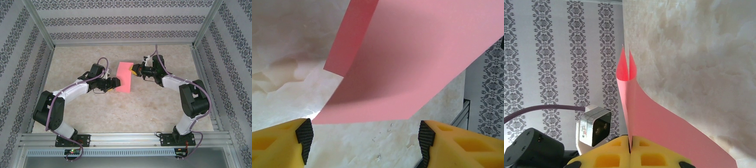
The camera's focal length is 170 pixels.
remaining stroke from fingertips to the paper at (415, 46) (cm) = 2
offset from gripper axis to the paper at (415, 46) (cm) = right: 3, then up: 4
